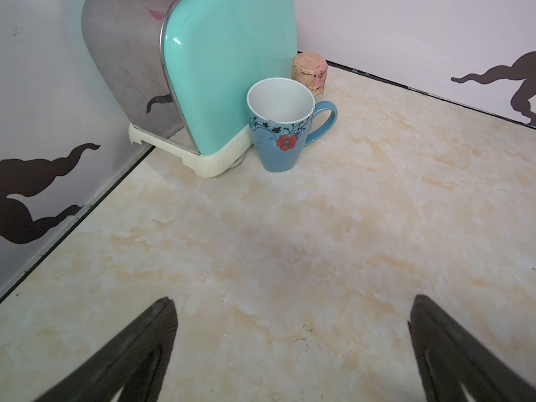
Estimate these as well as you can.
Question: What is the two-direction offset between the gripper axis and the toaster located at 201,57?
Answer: 8.9 cm left, 7.3 cm up

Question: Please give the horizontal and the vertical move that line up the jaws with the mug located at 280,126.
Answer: 0.9 cm left, 0.8 cm up

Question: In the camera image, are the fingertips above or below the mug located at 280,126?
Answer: below

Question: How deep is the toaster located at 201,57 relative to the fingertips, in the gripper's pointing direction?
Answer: around 21.1 cm

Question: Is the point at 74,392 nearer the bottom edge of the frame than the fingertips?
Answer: yes

